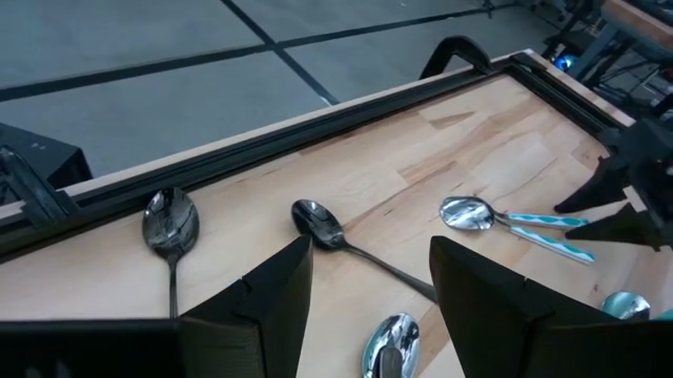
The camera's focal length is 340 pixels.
### What's the depth of the spot at <491, 331> in this frame (cm)?
Approximately 7.1 cm.

### Please give distance of the spot at <491, 331> from the spot at <78, 309>. Report lengths in cm.
It's about 24.7 cm.

### Who is nearer to the camera, the spot at <439, 232> or the spot at <465, 254>?
That would be the spot at <465, 254>.

### What's the 3D distance the spot at <53, 128> to the spot at <643, 256> (cm)?
It's about 168.0 cm.

### Tell me if the spot at <643, 256> is nearer to the camera than 20 cm.
no

### How far off is the spot at <78, 309> from whoever took this picture (cm)?
The camera is 21.3 cm from the spot at <78, 309>.

### How far away does the spot at <53, 128> sit from the point where this was shot (cm)?
The depth is 124.1 cm.

### Checking: how far is the spot at <60, 296> from my camera right now (cm)?
Roughly 21.4 cm.

